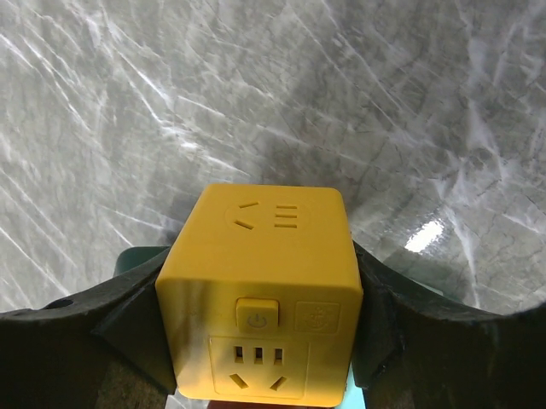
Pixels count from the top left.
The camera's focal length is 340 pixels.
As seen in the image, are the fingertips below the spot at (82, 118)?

yes

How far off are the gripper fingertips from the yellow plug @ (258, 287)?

6.1 centimeters

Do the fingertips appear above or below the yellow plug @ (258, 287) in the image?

above

